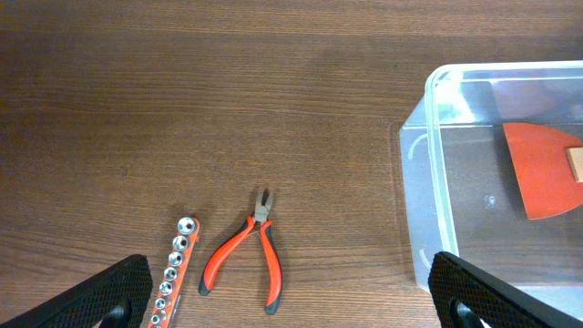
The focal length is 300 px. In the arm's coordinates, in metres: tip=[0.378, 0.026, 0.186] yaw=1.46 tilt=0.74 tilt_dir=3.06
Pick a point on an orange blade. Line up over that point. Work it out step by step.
Orange blade: at (551, 191)
Going straight down, the gripper lands at: (295, 257)
Error right in the image: about 0.246 m
Error up in the image: about 0.064 m
Image right, in the arm's axes = (cos(yaw), sin(yaw)) = (cos(1.46), sin(1.46)) = (0.111, 0.994)
Image up, in the arm's axes = (-sin(yaw), cos(yaw)) = (-0.994, 0.111)
Move = error right * image right + error up * image up = 0.246 * (0.111, 0.994) + 0.064 * (-0.994, 0.111) = (-0.036, 0.252) m
New position = tip + move = (0.378, 0.026) + (-0.036, 0.252) = (0.342, 0.278) m
Distance to move = sqrt((-0.036)^2 + 0.252^2) = 0.255 m
Lined up to begin with (within 0.02 m)? 0.255 >= 0.02, so no
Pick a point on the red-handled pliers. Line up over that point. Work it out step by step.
Red-handled pliers: at (258, 218)
Going straight down, the gripper lands at: (295, 257)
Error right in the image: about -0.036 m
Error up in the image: about 0.036 m
Image right, in the arm's axes = (cos(yaw), sin(yaw)) = (cos(1.46), sin(1.46)) = (0.111, 0.994)
Image up, in the arm's axes = (-sin(yaw), cos(yaw)) = (-0.994, 0.111)
Move = error right * image right + error up * image up = -0.036 * (0.111, 0.994) + 0.036 * (-0.994, 0.111) = (-0.040, -0.032) m
New position = tip + move = (0.378, 0.026) + (-0.040, -0.032) = (0.338, -0.006) m
Distance to move = sqrt((-0.040)^2 + (-0.032)^2) = 0.051 m
Lined up to begin with (within 0.02 m)? 0.051 >= 0.02, so no
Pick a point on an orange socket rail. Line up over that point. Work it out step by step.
Orange socket rail: at (167, 302)
Going straight down, the gripper lands at: (295, 257)
Error right in the image: about -0.113 m
Error up in the image: about -0.040 m
Image right, in the arm's axes = (cos(yaw), sin(yaw)) = (cos(1.46), sin(1.46)) = (0.111, 0.994)
Image up, in the arm's axes = (-sin(yaw), cos(yaw)) = (-0.994, 0.111)
Move = error right * image right + error up * image up = -0.113 * (0.111, 0.994) + (-0.040) * (-0.994, 0.111) = (0.027, -0.117) m
New position = tip + move = (0.378, 0.026) + (0.027, -0.117) = (0.405, -0.091) m
Distance to move = sqrt(0.027^2 + (-0.117)^2) = 0.120 m
Lined up to begin with (within 0.02 m)? 0.120 >= 0.02, so no
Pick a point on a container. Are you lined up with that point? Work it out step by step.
Container: at (466, 214)
Going straight down, the gripper lands at: (295, 257)
Error right in the image: about 0.168 m
Error up in the image: about 0.043 m
Image right, in the arm's axes = (cos(yaw), sin(yaw)) = (cos(1.46), sin(1.46)) = (0.111, 0.994)
Image up, in the arm's axes = (-sin(yaw), cos(yaw)) = (-0.994, 0.111)
Move = error right * image right + error up * image up = 0.168 * (0.111, 0.994) + 0.043 * (-0.994, 0.111) = (-0.024, 0.172) m
New position = tip + move = (0.378, 0.026) + (-0.024, 0.172) = (0.354, 0.198) m
Distance to move = sqrt((-0.024)^2 + 0.172^2) = 0.174 m
Lined up (within 0.02 m)? 0.174 >= 0.02, so no
